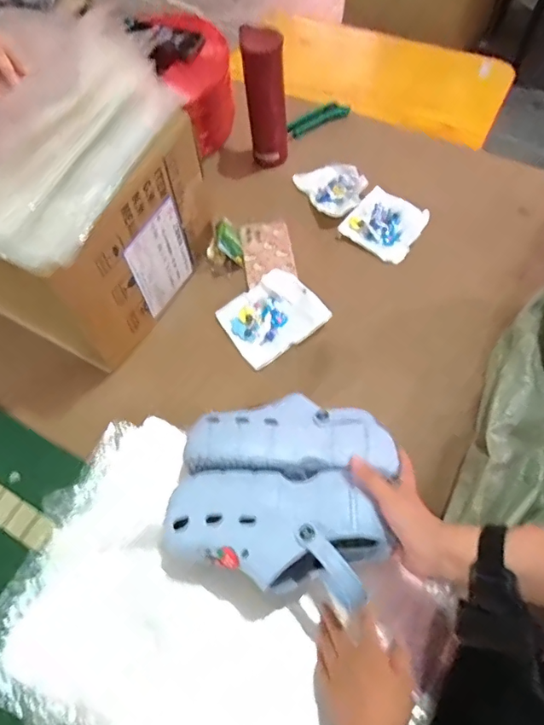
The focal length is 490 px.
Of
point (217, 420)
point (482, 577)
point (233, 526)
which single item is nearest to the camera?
point (482, 577)

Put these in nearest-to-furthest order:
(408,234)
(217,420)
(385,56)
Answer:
(217,420)
(408,234)
(385,56)

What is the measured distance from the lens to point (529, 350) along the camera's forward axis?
640 mm

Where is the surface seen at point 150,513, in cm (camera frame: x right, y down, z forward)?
(-14.8, 18.5, 60.1)

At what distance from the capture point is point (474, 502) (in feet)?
1.95

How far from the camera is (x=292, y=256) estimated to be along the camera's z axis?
775 millimetres

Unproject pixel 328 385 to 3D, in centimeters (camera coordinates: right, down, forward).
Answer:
(8.2, 3.4, 71.3)

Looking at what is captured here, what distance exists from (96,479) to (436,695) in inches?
17.76

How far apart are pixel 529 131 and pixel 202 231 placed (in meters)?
1.36

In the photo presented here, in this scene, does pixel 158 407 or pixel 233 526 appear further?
pixel 158 407

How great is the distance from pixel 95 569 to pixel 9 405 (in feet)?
0.93

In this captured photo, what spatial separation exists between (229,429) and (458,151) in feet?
2.01

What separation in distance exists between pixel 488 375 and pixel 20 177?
61.3 centimetres

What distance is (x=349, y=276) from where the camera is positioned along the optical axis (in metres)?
0.75

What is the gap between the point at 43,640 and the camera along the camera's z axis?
0.53 m

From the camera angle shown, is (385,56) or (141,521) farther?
(385,56)

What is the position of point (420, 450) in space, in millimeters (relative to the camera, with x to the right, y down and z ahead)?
(206, 122, 682)

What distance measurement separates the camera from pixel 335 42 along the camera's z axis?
1038mm

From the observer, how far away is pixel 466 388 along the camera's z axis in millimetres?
689

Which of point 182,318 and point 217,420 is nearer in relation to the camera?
point 217,420

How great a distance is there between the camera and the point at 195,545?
51.5 centimetres

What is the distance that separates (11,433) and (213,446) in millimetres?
310

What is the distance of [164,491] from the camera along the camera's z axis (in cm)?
61.6
